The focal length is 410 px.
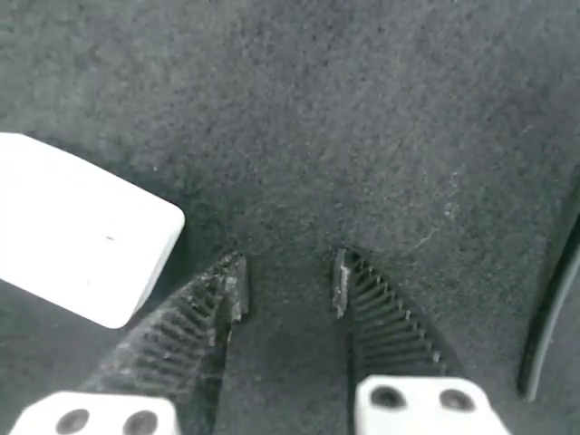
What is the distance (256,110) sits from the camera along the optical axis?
0.109 metres

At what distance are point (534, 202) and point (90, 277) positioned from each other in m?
0.123

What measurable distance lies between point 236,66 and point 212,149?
22 millimetres

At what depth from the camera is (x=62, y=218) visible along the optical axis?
0.094 meters

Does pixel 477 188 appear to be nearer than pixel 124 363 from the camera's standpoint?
No

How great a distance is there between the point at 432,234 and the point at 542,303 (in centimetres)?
4.4

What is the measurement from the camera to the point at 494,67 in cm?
11.1

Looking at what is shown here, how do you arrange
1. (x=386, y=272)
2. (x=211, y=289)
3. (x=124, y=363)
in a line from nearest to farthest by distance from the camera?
(x=124, y=363), (x=211, y=289), (x=386, y=272)

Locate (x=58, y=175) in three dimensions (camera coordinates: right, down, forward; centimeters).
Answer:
(-5.4, -0.9, 9.8)

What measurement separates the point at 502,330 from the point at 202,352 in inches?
3.87

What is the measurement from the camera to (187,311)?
9.5cm

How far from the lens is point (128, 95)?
0.105 metres

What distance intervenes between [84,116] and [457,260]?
0.366 feet

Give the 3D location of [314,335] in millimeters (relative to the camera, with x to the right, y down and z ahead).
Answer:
(9, 38, 126)

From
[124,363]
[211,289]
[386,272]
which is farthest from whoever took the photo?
[386,272]

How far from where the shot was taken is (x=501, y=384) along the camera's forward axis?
136 millimetres

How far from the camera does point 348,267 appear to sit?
112 millimetres

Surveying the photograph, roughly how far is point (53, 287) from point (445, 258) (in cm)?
10.5

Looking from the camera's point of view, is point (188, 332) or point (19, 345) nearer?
point (188, 332)

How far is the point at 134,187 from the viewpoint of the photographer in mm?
106

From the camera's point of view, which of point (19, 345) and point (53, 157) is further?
point (19, 345)

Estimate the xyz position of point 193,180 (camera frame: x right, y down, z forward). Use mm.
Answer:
(-25, -8, 112)

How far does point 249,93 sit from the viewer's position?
0.353 feet
